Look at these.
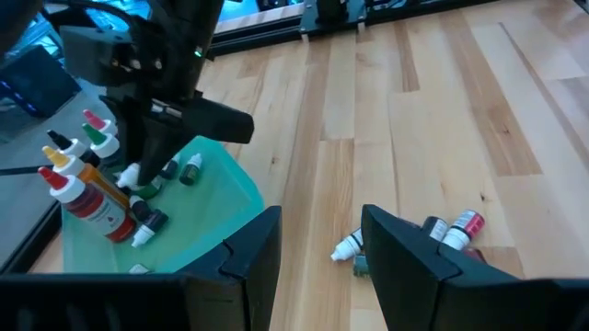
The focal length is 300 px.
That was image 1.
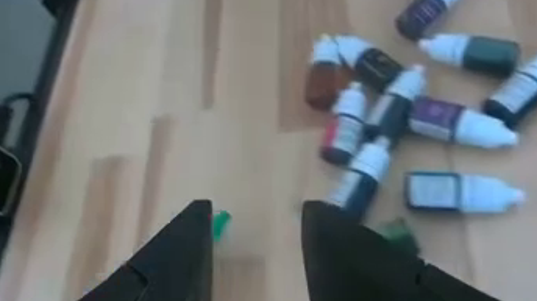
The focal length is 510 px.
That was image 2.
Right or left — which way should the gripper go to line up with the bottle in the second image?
Right

